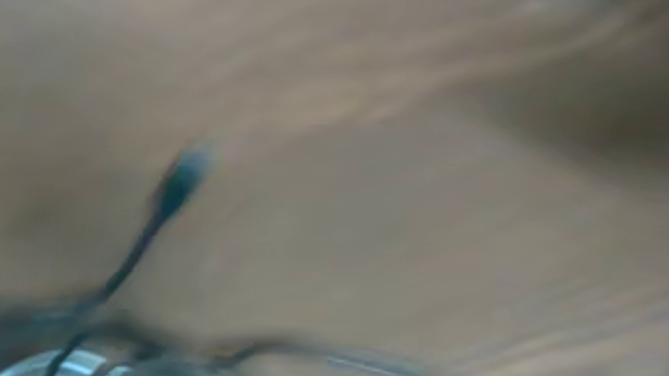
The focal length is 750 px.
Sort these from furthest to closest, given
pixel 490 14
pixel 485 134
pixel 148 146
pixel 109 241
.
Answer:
pixel 490 14 → pixel 485 134 → pixel 148 146 → pixel 109 241

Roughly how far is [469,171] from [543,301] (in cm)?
8.5

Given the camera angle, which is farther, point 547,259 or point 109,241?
point 547,259

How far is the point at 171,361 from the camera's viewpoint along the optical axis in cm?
36.8

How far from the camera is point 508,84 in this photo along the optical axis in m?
0.504

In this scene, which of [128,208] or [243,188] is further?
[243,188]

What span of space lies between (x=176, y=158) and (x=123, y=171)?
3.1 centimetres

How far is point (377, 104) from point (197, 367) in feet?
0.635

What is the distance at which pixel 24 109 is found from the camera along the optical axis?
39.3 centimetres

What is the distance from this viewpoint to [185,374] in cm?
36.8

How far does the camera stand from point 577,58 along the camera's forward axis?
53.0 centimetres

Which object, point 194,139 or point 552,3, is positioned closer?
point 194,139

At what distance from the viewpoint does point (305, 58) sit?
46.3 cm

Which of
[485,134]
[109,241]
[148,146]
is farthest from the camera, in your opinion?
[485,134]

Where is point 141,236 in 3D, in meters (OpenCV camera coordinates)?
(-0.102, 0.025, 0.388)

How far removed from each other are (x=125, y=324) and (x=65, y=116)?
12.2 cm

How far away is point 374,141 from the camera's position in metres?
0.456

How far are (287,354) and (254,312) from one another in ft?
0.090

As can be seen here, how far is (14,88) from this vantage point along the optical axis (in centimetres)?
39.6

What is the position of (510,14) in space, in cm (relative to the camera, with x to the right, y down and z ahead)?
(11.0, -11.1, 52.7)

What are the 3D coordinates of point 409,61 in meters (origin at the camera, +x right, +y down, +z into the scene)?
(0.043, -0.077, 0.487)

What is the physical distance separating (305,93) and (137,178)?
0.116m

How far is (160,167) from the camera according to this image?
40.6cm
